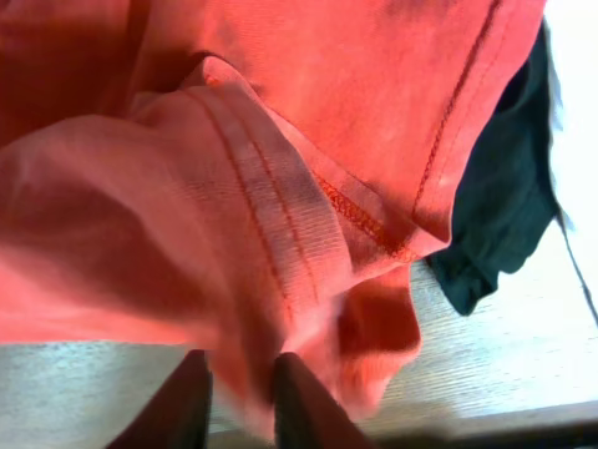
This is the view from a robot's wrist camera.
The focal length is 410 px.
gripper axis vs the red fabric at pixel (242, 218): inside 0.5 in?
No.

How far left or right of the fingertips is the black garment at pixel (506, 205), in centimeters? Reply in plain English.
The lateral shift required before the jaws line up with the black garment at pixel (506, 205) is 10.4 cm right.

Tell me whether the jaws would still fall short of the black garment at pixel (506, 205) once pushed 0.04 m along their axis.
Yes.

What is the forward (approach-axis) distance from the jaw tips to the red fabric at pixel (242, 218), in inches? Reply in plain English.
To be level with the red fabric at pixel (242, 218), the gripper must still advance 0.9 in.

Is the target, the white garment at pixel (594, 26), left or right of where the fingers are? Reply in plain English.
The white garment at pixel (594, 26) is positioned to the gripper's right.

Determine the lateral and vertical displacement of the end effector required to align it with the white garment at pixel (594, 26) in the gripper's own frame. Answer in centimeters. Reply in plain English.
Aligning the claw with the white garment at pixel (594, 26) in the gripper's frame takes 10.3 cm right and 7.5 cm up.

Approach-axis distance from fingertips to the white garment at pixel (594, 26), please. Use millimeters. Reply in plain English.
The fingertips would draw even with the white garment at pixel (594, 26) after a forward move of 59 mm.

